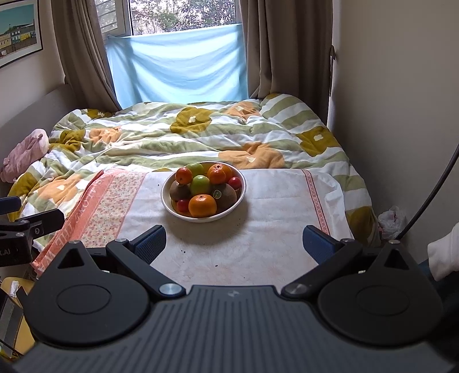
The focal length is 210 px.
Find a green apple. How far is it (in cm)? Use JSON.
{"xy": [200, 185], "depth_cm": 47.8}
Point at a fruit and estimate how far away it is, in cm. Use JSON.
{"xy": [203, 205], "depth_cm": 43.0}
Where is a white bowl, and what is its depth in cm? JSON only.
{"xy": [165, 192], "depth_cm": 49.8}
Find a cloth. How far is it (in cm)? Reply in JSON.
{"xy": [287, 36], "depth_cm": 113.0}
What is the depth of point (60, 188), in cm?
82.3
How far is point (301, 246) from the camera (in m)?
0.394
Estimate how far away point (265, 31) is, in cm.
110.7
